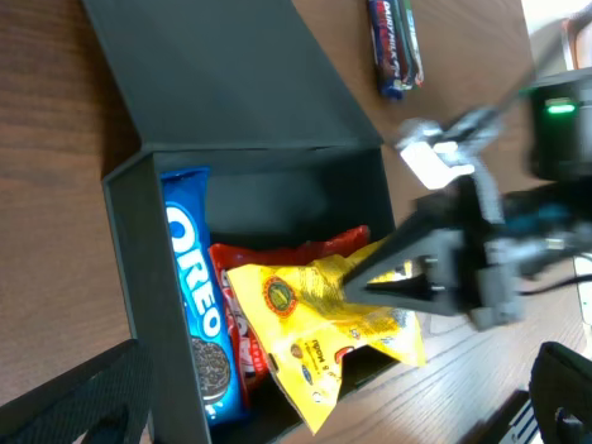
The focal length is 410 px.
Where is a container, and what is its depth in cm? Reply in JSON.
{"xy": [242, 104], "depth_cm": 27.5}
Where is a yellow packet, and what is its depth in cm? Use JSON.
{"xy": [313, 328], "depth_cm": 28.4}
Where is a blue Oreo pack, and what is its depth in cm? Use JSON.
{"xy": [182, 184], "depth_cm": 27.1}
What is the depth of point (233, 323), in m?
0.280
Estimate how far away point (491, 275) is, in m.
0.245
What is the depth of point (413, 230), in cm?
27.7
